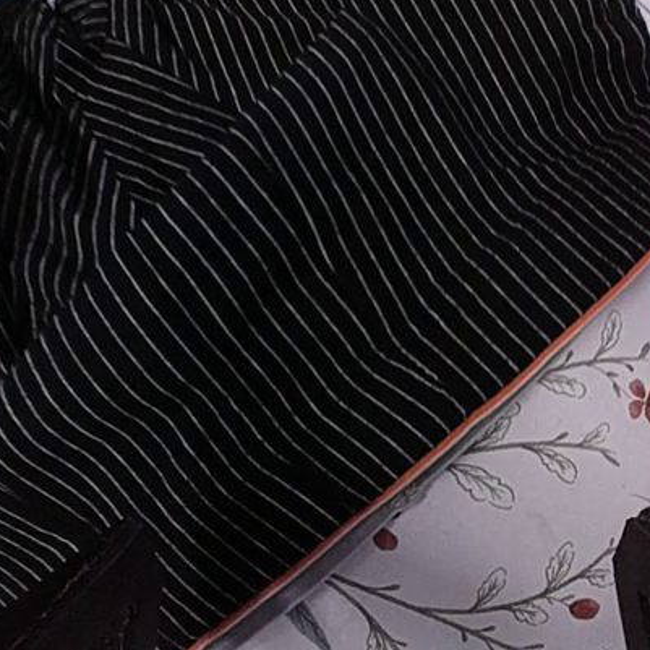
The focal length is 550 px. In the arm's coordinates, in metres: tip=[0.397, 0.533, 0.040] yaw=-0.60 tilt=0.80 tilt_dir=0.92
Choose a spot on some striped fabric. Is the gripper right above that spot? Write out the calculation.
Striped fabric: at (235, 216)
Spot straight below the gripper: (382, 536)
Offset right in the image ≈ -0.031 m
Offset up in the image ≈ 0.071 m
Image right, in the arm's axes = (cos(yaw), sin(yaw)) = (cos(-0.60), sin(-0.60)) = (0.825, -0.565)
Image up, in the arm's axes = (-sin(yaw), cos(yaw)) = (0.565, 0.825)
Move = offset right · image right + offset up · image up = -0.031 · (0.825, -0.565) + 0.071 · (0.565, 0.825) = (0.015, 0.076) m
Target = tip + move = (0.397, 0.533) + (0.015, 0.076) = (0.412, 0.609) m
Distance to move = √(0.015² + 0.076²) = 0.077 m
Lined up (within 0.02 m)? 0.077 ≥ 0.02, so no
